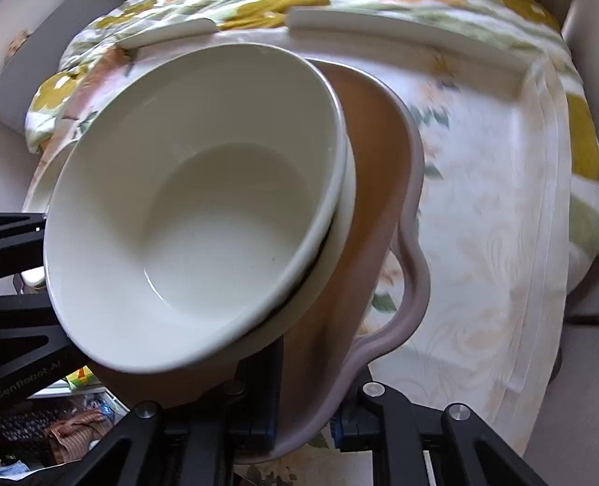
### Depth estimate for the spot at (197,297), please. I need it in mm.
The camera is 111 millimeters from the spot at (197,297).

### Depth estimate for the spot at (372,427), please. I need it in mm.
The camera is 64 millimeters from the spot at (372,427).

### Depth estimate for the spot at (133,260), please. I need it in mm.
The camera is 116 millimeters from the spot at (133,260).

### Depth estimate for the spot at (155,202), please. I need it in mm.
The camera is 129 millimeters from the spot at (155,202).

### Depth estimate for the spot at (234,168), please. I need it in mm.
The camera is 125 millimeters from the spot at (234,168).

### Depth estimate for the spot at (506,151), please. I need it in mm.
The camera is 171 millimeters from the spot at (506,151).

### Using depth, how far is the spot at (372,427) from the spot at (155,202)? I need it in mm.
Straight line: 133 millimeters.

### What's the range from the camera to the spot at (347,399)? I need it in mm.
Close to 75 millimeters.

